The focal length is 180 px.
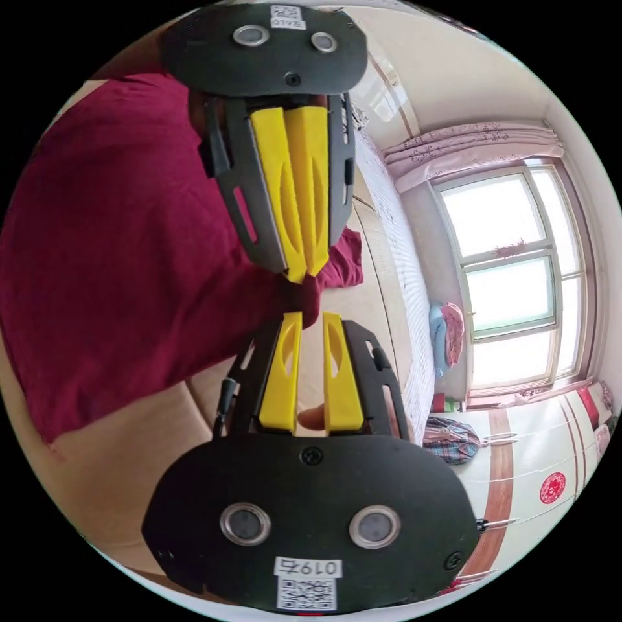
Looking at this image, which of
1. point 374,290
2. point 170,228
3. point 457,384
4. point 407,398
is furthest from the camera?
point 457,384

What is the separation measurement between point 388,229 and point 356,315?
1.069 metres

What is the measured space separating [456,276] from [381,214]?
87.39 inches

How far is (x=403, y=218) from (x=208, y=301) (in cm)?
266.0

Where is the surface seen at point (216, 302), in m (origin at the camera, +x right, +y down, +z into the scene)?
(-0.119, -0.016, 0.207)

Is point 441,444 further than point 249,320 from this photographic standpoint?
Yes

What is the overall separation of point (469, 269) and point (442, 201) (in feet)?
4.183

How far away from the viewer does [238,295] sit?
0.758ft

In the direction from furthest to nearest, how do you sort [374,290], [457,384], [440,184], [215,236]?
[457,384] > [440,184] > [374,290] > [215,236]

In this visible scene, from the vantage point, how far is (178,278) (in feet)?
0.564

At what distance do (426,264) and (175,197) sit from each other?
322.8cm

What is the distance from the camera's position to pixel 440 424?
205.5 cm

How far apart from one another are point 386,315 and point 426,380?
1.365 m

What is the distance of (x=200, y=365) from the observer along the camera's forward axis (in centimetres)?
18.1

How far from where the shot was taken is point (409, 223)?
250.9 centimetres

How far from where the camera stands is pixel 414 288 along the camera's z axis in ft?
5.322

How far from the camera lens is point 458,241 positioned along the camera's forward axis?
237.1 centimetres

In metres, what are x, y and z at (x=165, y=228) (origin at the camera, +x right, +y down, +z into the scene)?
(-0.177, -0.104, 0.161)

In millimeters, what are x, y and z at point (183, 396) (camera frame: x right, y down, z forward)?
(-146, 92, 163)

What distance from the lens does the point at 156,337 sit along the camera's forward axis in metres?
0.147

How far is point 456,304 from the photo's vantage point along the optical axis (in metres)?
2.466

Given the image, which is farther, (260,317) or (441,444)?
(441,444)

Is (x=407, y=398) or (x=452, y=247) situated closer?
(x=407, y=398)
